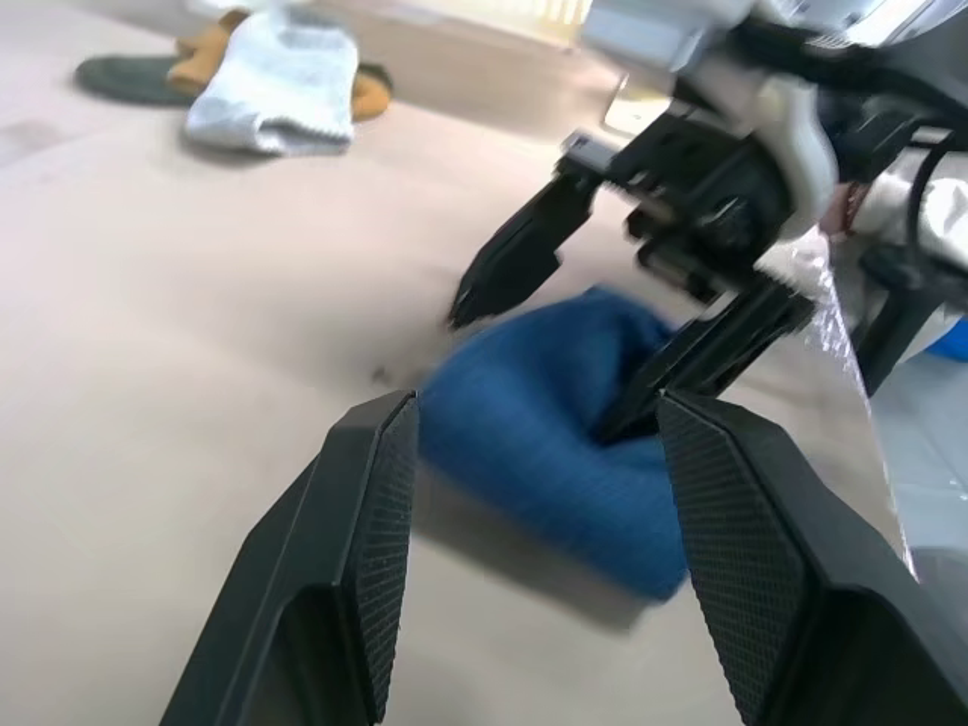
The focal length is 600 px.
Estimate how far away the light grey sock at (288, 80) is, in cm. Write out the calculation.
Real size ≈ 7.8 cm
Opposite edges: (213, 76), (351, 85)
Apparent size = √((351 − 213)² + (85 − 76)²) = 138 px
Distance = focal length × real size ÷ apparent size = 600 × 7.8 ÷ 138 = 33.9 cm
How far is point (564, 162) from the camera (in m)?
0.211
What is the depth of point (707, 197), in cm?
17.0
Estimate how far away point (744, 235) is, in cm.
17.7
